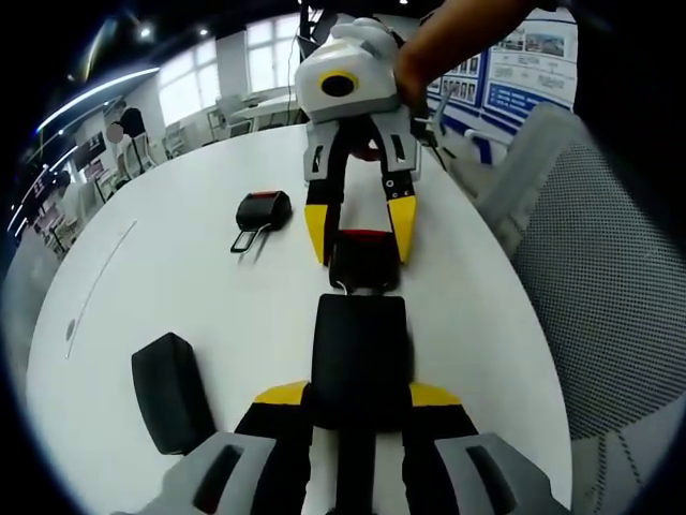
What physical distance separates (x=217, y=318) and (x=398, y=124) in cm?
21.3

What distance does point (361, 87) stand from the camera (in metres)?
0.126

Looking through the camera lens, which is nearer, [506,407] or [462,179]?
[506,407]

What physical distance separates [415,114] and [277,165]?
0.247m

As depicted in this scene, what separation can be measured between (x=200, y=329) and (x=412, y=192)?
194mm

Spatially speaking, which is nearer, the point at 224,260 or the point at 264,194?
the point at 224,260

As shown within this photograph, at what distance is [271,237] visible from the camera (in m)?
0.209

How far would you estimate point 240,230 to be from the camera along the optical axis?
21.9cm

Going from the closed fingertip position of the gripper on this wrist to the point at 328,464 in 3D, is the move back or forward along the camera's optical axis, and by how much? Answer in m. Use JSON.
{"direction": "back", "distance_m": 0.024}

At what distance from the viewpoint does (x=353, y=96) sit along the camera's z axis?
133 millimetres

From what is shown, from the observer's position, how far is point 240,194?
27.3 centimetres

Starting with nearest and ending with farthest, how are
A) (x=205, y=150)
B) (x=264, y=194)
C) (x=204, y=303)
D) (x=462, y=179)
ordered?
(x=204, y=303), (x=264, y=194), (x=205, y=150), (x=462, y=179)

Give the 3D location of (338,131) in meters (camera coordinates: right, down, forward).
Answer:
(-0.014, -0.125, 0.170)

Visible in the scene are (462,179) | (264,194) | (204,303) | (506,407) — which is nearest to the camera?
(506,407)

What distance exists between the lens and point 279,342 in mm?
141

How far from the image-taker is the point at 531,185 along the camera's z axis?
7.36 inches

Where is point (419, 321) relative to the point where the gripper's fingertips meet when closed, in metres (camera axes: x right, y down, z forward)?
(0.042, -0.027, 0.035)

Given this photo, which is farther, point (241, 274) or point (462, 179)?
point (462, 179)

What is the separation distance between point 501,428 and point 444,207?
227mm

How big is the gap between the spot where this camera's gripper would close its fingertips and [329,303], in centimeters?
4.7

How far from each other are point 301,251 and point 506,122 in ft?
6.490

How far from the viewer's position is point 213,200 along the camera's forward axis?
0.273m

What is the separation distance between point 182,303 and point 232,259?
0.064 metres

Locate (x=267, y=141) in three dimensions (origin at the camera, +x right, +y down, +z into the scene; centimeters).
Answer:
(-21.0, -32.5, 45.2)

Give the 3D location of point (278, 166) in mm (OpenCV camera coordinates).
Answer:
(-125, -178, 329)

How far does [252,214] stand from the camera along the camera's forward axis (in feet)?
0.661

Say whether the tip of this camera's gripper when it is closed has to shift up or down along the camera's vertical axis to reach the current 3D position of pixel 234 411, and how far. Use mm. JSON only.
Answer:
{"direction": "down", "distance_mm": 26}
